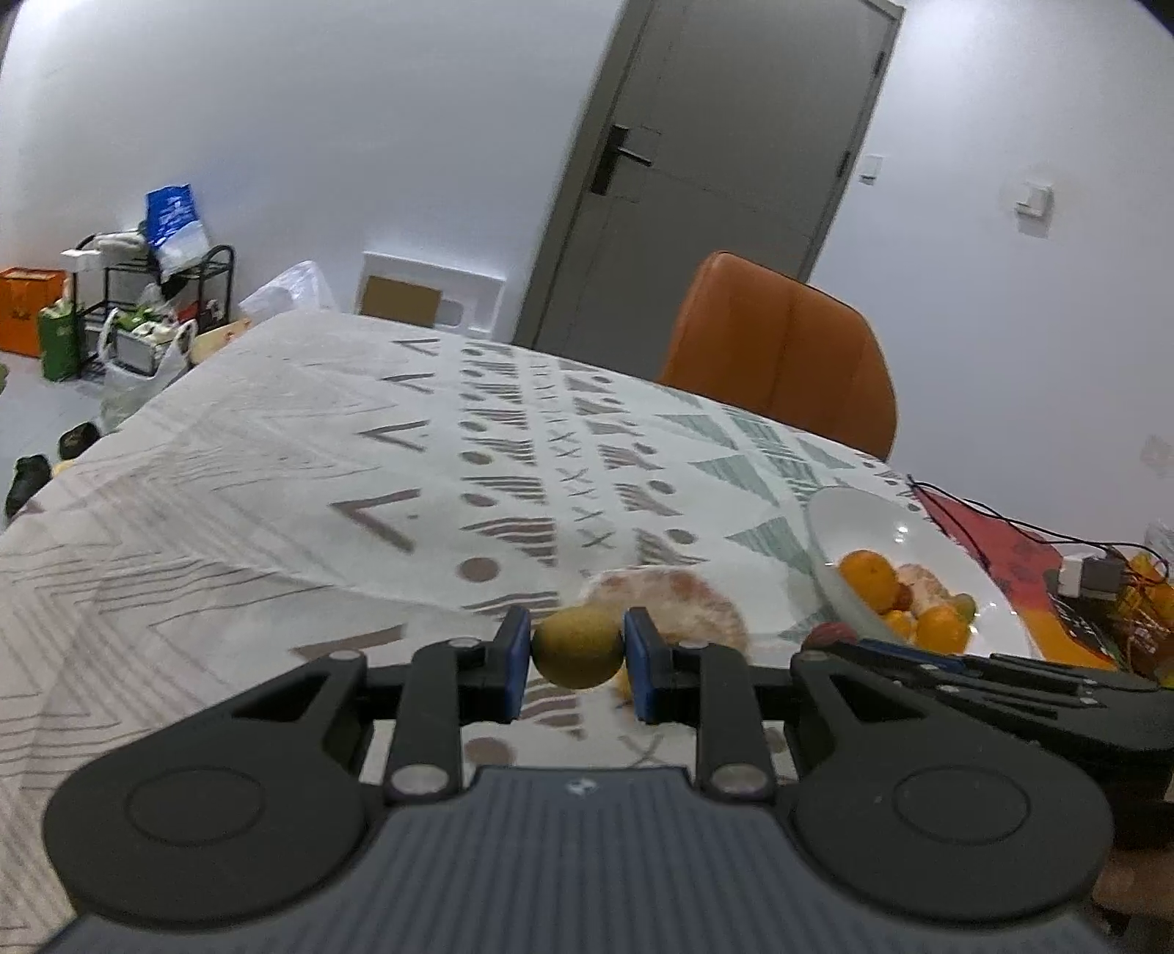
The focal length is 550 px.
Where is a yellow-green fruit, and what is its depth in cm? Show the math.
Pixel: (577, 647)
Edge pixels: (564, 609), (589, 687)
Apparent size = √((589 − 564)² + (687 − 609)²) = 82 px
Real size ≈ 2.1 cm
Depth = focal length × real size ÷ apparent size = 550 × 2.1 ÷ 82 = 14.1 cm
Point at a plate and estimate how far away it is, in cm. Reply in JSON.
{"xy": [845, 518], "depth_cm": 36.9}
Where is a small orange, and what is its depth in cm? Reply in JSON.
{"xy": [870, 574], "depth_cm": 28.8}
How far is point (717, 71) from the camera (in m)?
1.273
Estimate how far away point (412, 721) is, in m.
0.072
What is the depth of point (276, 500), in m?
0.235
